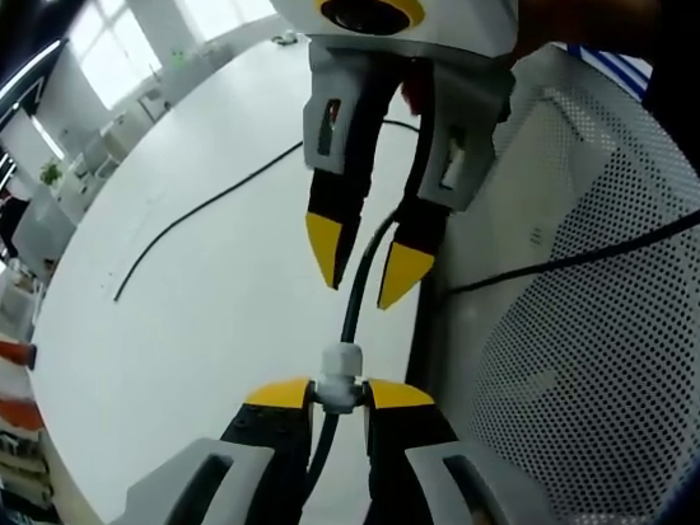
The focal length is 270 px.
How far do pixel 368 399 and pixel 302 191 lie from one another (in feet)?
1.121

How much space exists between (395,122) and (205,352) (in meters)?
0.472

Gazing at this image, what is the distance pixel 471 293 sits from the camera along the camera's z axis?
0.218 meters

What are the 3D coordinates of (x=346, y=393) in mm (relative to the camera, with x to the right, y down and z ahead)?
(-1, 57, 108)

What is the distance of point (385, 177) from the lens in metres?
0.368

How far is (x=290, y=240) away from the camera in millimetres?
344

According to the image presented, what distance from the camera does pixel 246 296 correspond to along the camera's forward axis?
314 mm

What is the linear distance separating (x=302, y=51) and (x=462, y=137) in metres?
1.200

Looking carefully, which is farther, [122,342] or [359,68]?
[122,342]

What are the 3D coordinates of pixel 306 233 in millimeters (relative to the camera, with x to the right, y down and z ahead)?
(-57, -38, 345)

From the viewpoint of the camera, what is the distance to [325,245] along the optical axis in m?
0.139

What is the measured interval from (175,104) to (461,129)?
4.998ft

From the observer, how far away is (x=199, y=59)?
1070mm

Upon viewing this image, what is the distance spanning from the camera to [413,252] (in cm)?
12.0

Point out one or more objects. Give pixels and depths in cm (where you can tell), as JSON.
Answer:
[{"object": "white gland", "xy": [340, 373], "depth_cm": 11.2}, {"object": "black cable", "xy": [350, 320]}]

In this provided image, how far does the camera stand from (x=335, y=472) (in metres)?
0.196

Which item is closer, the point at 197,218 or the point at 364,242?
the point at 364,242

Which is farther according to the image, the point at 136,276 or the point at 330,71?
the point at 136,276
